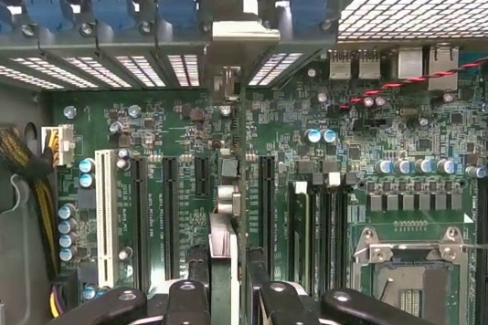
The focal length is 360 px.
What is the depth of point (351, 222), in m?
0.235
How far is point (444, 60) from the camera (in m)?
0.201
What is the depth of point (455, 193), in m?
0.229
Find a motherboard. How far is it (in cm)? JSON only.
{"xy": [361, 197], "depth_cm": 23.4}
